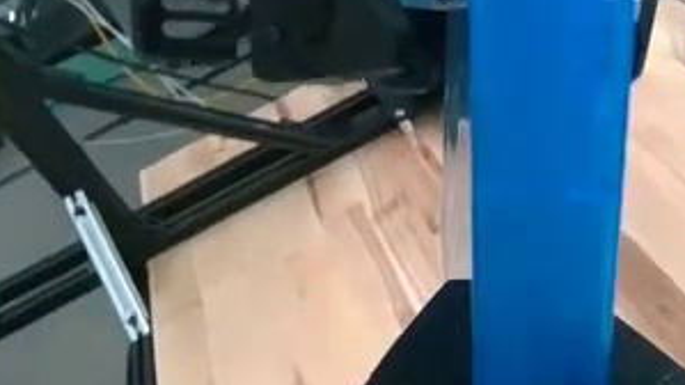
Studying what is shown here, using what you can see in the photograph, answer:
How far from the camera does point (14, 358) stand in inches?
92.11

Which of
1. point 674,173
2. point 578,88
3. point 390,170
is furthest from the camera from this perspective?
point 390,170

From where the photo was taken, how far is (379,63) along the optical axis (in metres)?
0.20

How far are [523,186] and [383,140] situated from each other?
73.7 cm

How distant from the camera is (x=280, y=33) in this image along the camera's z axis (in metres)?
0.23

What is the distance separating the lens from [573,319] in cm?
6.7

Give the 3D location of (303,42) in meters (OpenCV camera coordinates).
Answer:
(-0.011, -0.046, 0.231)

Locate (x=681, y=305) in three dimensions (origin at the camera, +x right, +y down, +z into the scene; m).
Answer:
(0.239, 0.080, 0.497)

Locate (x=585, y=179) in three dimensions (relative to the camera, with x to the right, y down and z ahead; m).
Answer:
(0.022, -0.001, 0.064)

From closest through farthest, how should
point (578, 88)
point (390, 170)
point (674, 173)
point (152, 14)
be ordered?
1. point (578, 88)
2. point (152, 14)
3. point (674, 173)
4. point (390, 170)

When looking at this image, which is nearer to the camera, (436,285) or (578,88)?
(578,88)

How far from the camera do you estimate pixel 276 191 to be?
815 millimetres

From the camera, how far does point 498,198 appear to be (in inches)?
2.59

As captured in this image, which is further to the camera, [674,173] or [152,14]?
[674,173]

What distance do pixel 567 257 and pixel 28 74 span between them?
694 mm

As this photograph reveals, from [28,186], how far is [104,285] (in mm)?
2565

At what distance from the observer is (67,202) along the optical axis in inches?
29.69

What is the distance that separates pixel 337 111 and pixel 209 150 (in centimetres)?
18.5

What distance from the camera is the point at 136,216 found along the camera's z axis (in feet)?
2.65

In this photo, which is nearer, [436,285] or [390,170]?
[436,285]

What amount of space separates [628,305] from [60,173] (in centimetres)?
53.1

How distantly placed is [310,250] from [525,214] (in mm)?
656

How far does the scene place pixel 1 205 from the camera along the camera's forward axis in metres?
3.15
